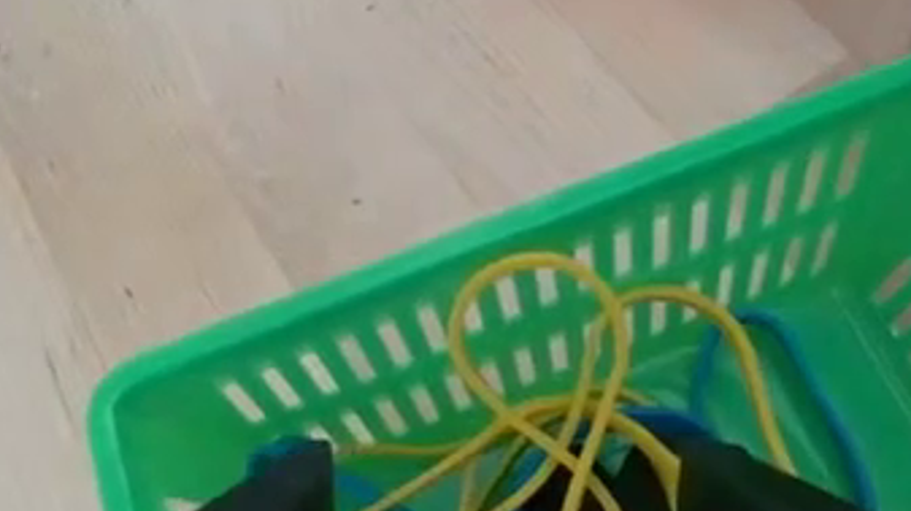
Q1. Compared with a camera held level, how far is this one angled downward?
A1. 62 degrees

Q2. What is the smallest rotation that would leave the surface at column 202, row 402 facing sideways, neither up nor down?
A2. 11 degrees

